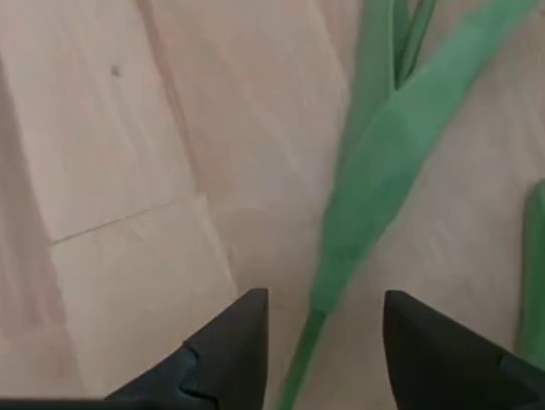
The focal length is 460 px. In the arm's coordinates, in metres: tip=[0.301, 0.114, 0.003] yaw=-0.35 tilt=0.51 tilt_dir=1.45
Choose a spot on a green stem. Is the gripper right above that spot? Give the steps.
Green stem: at (291, 381)
Spot straight below the gripper: (330, 303)
Gap right in the image ≈ -0.010 m
Gap up in the image ≈ -0.020 m
Image right, in the arm's axes = (cos(yaw), sin(yaw)) = (cos(-0.35), sin(-0.35)) = (0.939, -0.343)
Image up, in the arm's axes = (-sin(yaw), cos(yaw)) = (0.343, 0.939)
Move = gap right × image right + gap up × image up = -0.010 × (0.939, -0.343) + (-0.020) × (0.343, 0.939) = (-0.016, -0.015) m
New position = tip + move = (0.301, 0.114) + (-0.016, -0.015) = (0.285, 0.099) m
Distance to move = √((-0.016)² + (-0.015)²) = 0.022 m
Lined up (within 0.02 m)? 0.022 ≥ 0.02, so no
